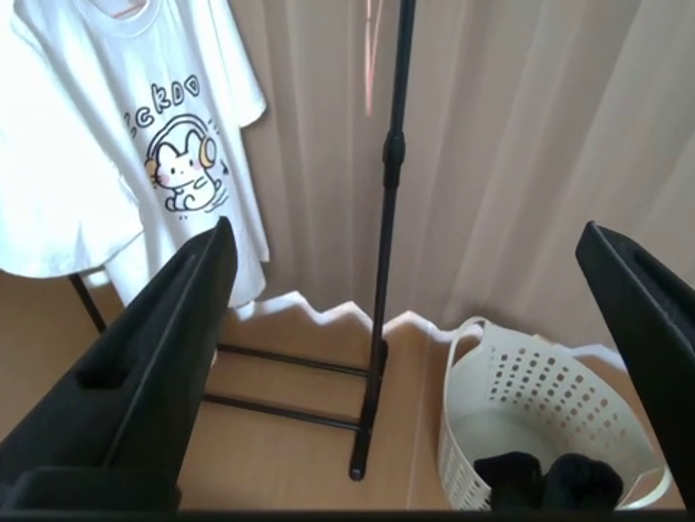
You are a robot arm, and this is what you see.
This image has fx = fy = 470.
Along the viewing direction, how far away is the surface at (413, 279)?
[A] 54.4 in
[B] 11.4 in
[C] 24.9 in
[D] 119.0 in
A
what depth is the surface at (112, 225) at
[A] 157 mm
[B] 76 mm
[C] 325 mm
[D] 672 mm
D
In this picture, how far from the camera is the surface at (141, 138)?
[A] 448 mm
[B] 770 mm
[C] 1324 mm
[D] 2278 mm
B
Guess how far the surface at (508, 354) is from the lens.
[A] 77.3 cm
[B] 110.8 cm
B
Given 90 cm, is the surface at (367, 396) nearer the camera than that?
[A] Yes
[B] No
B
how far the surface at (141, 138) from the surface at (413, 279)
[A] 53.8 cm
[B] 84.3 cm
B
